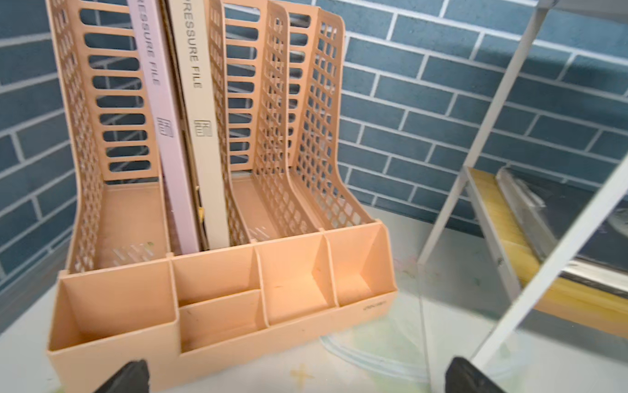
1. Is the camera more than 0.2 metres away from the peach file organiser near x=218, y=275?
yes
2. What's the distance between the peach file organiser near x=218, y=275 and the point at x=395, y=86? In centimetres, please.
38.7
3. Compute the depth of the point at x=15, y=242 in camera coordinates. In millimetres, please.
363
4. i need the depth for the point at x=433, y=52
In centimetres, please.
47.2
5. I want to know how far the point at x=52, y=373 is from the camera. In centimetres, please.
26.9
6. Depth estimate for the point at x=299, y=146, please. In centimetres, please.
54.8
